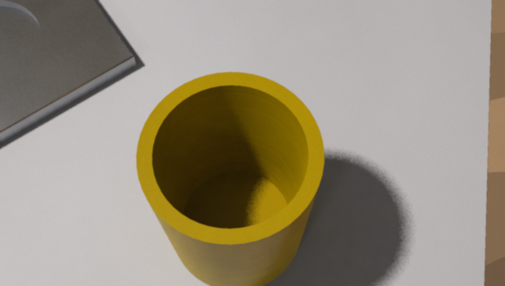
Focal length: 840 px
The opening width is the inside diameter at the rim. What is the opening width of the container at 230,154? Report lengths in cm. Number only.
4.6
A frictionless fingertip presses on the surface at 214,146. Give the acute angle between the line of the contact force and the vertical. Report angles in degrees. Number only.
87
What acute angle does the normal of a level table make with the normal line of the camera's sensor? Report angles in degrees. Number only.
25
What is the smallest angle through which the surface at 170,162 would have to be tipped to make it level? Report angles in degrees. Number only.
87
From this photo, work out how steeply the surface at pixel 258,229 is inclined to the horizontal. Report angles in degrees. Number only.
0
